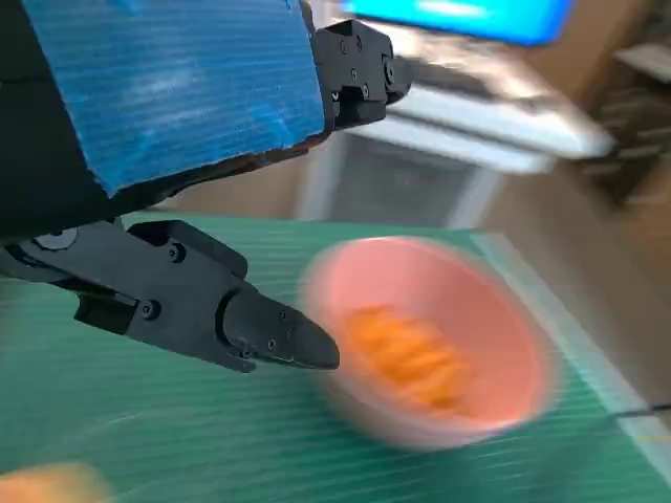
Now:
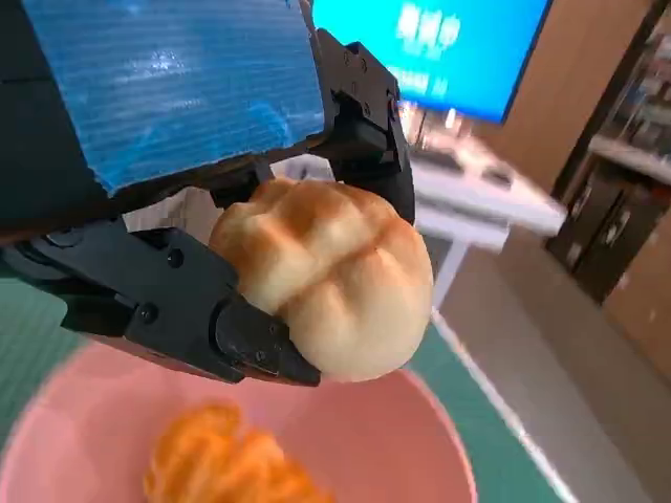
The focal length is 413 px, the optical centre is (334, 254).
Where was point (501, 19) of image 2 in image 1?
out of view
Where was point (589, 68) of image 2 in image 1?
out of view
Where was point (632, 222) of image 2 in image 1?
out of view
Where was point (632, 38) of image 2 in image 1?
out of view
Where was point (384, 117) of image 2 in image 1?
on the gripper
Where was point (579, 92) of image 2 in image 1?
out of view
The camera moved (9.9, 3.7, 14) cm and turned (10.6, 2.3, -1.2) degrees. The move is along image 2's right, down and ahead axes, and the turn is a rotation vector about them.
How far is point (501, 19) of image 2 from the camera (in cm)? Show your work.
Match in image 1: out of view, so can't triangulate
Estimated depth: about 96.7 cm
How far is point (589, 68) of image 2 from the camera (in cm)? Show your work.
Match in image 1: out of view, so can't triangulate
Estimated depth: about 298.5 cm
